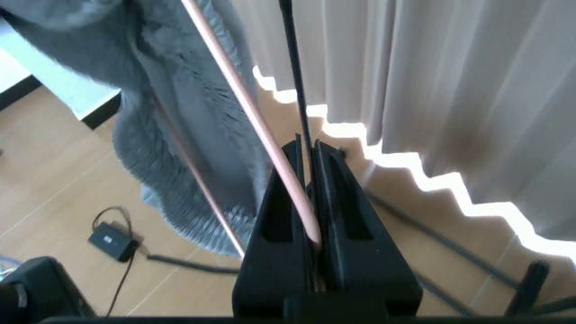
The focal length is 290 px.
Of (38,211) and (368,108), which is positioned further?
(38,211)

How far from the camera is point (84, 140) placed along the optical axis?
5.446 ft

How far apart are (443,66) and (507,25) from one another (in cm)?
16.8

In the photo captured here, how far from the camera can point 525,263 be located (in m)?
0.878

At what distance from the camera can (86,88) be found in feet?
5.218

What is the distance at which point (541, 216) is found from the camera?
2.907 ft

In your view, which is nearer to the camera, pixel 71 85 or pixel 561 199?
pixel 561 199

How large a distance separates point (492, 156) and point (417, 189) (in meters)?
0.285

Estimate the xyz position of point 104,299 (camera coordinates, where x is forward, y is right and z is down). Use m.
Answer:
(1.137, -0.717, 0.529)

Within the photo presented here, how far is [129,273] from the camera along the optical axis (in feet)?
3.841

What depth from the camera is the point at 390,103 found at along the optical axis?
0.935 meters

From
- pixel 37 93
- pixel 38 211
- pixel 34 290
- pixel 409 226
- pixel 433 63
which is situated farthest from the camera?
pixel 37 93

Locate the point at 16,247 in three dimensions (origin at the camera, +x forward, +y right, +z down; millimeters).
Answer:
(1363, -1279, 390)

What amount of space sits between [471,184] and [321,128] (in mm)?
608

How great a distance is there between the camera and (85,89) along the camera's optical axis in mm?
1587

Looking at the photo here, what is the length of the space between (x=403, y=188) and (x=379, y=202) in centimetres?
10.6

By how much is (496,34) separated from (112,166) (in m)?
1.640

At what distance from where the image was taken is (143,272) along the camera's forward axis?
1.159 meters

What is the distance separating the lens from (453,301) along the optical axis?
34.23 inches

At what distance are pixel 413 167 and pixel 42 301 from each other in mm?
1085

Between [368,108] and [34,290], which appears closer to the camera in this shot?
[34,290]

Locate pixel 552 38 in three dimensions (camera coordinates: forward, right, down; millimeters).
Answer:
(542, 492, -235)

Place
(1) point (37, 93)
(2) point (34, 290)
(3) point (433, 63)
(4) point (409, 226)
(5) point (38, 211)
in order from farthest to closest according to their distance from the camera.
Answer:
1. (1) point (37, 93)
2. (5) point (38, 211)
3. (4) point (409, 226)
4. (3) point (433, 63)
5. (2) point (34, 290)
